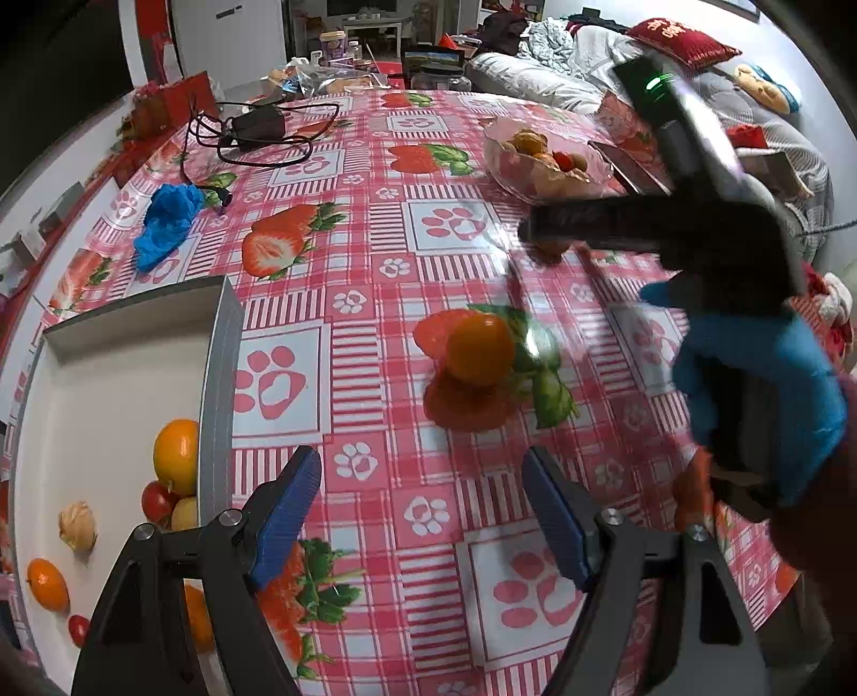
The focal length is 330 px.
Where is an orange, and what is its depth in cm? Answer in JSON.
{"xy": [479, 348], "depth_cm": 14.4}
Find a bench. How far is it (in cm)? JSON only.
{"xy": [375, 256], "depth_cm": 21.0}
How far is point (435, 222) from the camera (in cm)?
23.2
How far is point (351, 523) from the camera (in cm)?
13.1
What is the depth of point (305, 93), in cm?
59.4
